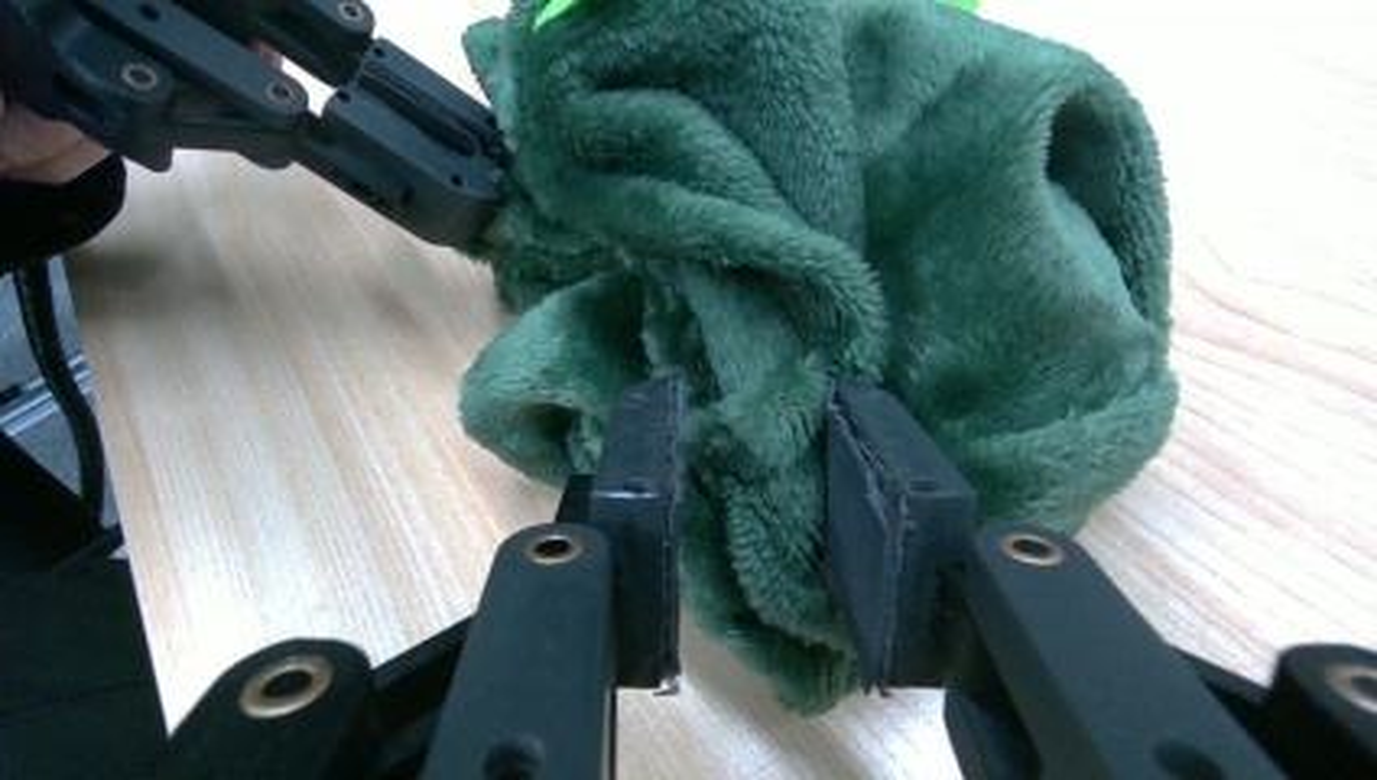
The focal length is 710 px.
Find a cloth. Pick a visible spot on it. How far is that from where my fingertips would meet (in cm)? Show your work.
Where the fingertips would meet: pixel (743, 430), depth ≈ 11.2 cm
Cloth: pixel (846, 245), depth ≈ 10.0 cm
Ahead = object depth − fingertip depth = 10.0 − 11.2 = -1.2 cm
Right of the fingertips ≈ 1.4 cm
Down from the fingertips ≈ -2.7 cm
Total distance = √(ahead² + right² + down²) = √((-1.2)² + 1.4² + (-2.7)²) = 3.3 cm
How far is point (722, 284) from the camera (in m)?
0.097
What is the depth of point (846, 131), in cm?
10.8
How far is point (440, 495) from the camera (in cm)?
16.7
